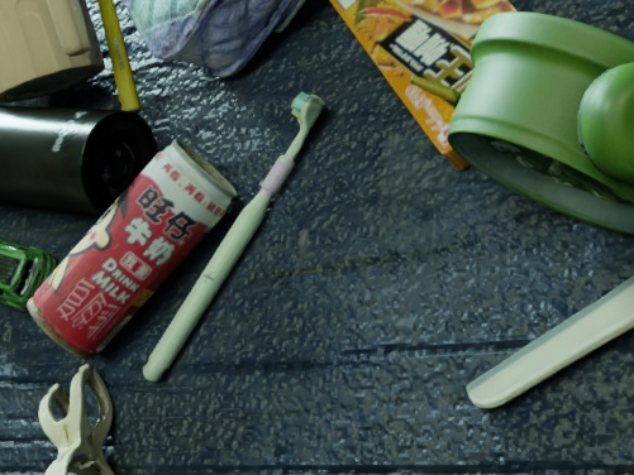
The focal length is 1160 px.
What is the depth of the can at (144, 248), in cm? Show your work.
Edges: (210, 163), (52, 340)
Physical size ≈ 14.0 cm
Size in pixels = sqrt((210 - 52)^2 + (340 - 163)^2) = 237 px
Depth = focal length * physical size / size in pixels = 1160 * 14.0 / 237 = 68.5 cm
